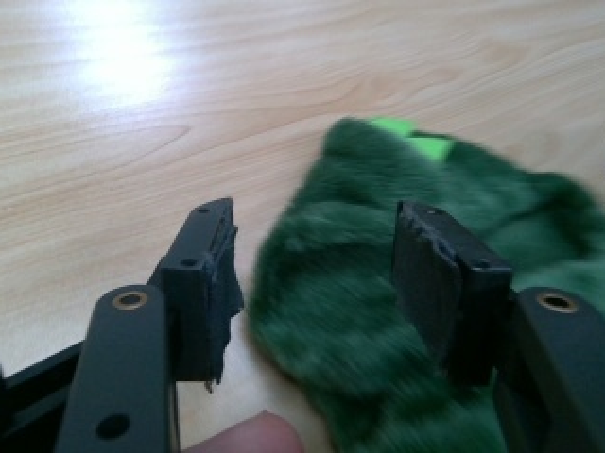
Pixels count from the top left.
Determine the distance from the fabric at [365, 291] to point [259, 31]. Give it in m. About 0.165 m
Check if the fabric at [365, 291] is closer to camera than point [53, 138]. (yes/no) Yes
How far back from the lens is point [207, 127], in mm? About 175 mm
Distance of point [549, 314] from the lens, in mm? About 67 mm
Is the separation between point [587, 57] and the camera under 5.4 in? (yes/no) No
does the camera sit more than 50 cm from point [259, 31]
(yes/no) No
